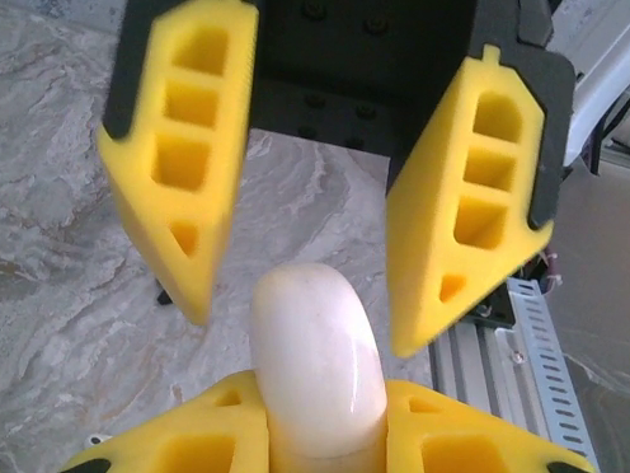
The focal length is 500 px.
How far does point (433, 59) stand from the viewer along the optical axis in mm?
131

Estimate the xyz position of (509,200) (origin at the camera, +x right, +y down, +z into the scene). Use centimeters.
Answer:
(4.0, -0.7, 10.2)

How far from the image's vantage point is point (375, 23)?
0.125 meters

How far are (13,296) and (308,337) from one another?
14.40 inches

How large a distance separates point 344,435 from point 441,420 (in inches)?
0.56

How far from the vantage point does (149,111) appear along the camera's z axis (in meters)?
0.095

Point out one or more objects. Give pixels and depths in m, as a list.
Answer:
- white charging case (315, 338): 0.077 m

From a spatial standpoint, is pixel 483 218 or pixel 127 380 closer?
pixel 483 218

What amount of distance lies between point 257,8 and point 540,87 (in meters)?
0.063

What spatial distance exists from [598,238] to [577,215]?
0.042 meters

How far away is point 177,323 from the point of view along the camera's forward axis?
389mm

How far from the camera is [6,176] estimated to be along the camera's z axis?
1.447 ft

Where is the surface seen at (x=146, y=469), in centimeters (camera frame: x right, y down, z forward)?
(-2.1, 2.9, 6.2)

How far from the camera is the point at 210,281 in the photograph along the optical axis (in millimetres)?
95

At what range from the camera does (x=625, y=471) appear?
0.407 m

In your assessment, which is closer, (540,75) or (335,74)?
(540,75)

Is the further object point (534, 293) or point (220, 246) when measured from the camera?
point (534, 293)

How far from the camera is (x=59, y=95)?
1.758 ft
